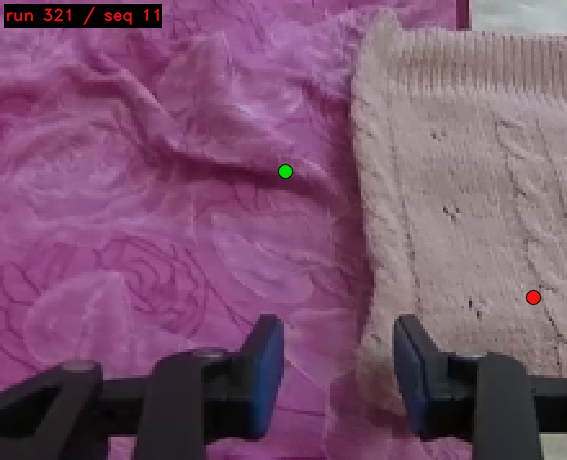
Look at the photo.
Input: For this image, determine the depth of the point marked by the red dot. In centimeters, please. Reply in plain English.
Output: Looks like 21.1 cm.
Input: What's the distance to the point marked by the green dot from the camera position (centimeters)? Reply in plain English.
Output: It's roughly 26.2 cm from the lens.
